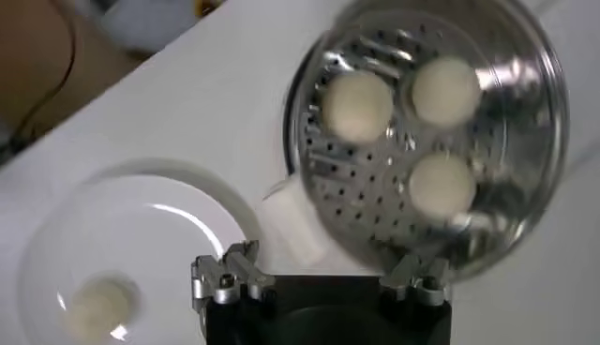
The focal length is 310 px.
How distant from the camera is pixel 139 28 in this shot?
2.879 feet

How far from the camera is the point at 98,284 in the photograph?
443 mm

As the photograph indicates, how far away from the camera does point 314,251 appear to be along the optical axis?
0.307 m

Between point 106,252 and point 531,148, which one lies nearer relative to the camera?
point 531,148

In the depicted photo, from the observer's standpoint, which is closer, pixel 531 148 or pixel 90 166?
pixel 531 148

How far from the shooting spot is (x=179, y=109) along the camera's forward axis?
44.8 centimetres

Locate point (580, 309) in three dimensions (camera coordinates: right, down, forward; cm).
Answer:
(56.2, 27.5, 61.9)

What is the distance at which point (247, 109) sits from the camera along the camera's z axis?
467 mm

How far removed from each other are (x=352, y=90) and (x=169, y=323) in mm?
435

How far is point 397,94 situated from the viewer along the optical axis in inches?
14.15

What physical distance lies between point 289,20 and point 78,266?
477 millimetres

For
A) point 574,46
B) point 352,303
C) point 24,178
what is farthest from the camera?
point 574,46

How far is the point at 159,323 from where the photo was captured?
46.6 cm

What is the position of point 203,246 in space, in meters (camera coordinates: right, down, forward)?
(-0.152, 0.110, 0.467)

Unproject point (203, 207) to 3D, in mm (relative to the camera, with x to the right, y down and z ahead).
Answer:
(-148, 50, 455)

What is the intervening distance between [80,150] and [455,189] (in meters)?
0.493

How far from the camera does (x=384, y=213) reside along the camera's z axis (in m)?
0.372

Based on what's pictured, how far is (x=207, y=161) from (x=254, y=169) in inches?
2.79

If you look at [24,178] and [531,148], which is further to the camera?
[24,178]

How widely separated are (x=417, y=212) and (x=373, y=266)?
0.086m

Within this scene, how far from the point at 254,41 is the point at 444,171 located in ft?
1.068

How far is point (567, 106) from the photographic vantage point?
31.6 cm

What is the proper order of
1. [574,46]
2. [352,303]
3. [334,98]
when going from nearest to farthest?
[352,303]
[334,98]
[574,46]
